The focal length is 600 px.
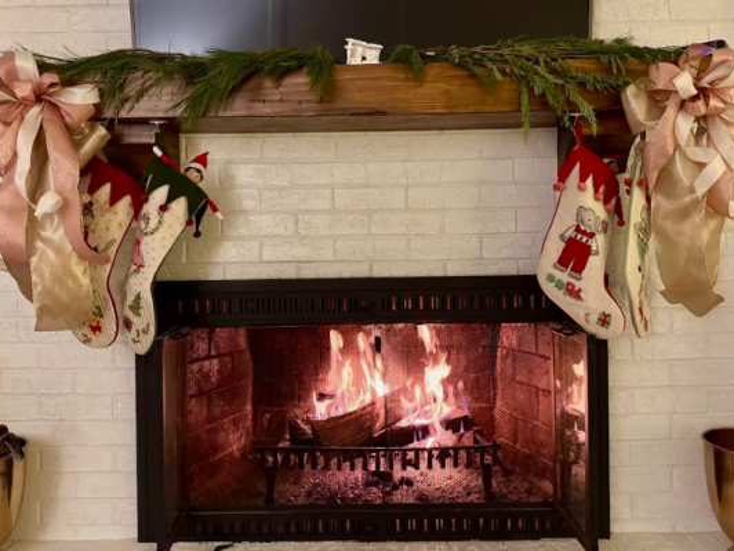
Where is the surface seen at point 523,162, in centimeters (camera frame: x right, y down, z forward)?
(49, -35, 187)

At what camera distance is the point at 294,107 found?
1600 mm

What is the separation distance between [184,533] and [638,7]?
218 cm

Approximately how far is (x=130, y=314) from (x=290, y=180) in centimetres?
62

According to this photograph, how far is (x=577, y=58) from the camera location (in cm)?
158

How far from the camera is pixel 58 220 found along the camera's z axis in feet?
5.23

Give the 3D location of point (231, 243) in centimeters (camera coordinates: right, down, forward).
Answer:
(-43, -10, 190)

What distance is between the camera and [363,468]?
77.6 inches

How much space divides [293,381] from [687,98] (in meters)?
1.42

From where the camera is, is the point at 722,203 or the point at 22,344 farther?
the point at 22,344

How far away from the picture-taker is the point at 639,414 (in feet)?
6.22

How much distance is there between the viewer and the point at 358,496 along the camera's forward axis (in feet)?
6.49

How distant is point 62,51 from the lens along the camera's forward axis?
1895 mm

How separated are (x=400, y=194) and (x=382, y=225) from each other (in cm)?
11

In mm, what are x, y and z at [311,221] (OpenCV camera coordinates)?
(-174, -169, 1887)

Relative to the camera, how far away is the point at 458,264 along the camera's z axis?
1.88 meters

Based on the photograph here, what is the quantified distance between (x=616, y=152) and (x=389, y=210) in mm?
711

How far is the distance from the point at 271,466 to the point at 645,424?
3.98 ft

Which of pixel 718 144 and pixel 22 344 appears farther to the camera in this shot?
pixel 22 344

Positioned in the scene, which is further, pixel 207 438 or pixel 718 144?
pixel 207 438

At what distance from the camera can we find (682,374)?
189 centimetres
